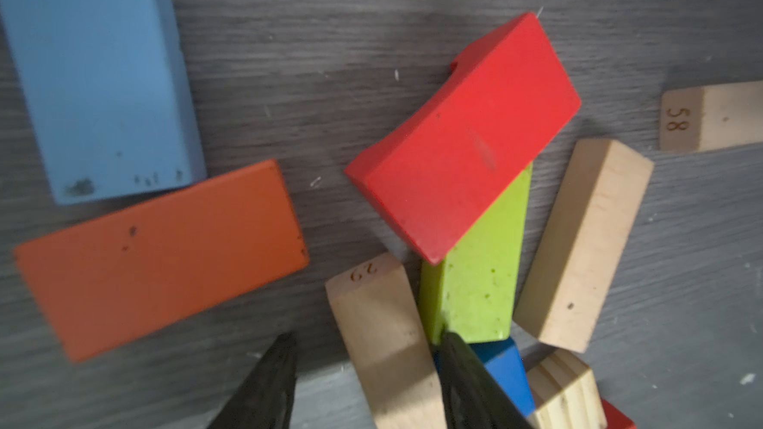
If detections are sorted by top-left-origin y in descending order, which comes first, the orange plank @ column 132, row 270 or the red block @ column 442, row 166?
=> The orange plank
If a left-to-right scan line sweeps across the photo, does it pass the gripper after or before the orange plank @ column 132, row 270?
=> After
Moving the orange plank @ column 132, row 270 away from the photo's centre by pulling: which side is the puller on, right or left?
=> Left
